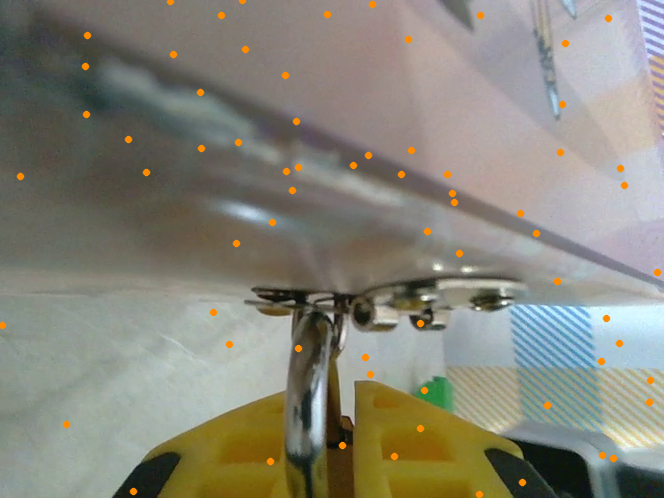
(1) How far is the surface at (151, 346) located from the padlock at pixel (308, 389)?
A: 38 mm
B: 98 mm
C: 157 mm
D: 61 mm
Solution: B
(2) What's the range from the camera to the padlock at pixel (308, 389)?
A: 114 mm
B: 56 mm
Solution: B
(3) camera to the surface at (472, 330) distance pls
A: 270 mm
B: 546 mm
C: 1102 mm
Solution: B
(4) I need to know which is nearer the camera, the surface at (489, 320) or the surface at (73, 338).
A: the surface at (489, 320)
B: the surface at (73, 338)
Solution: B
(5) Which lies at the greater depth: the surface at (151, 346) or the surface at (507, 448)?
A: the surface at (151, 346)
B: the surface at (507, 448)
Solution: A
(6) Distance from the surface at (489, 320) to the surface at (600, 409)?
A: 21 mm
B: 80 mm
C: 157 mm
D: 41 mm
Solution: C
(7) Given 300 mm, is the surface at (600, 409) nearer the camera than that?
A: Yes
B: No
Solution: B
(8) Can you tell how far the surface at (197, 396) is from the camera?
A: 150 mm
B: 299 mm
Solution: A
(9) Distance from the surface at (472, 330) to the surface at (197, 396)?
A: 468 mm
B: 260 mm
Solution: A
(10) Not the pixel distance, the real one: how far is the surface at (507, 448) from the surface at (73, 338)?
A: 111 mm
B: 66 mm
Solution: A
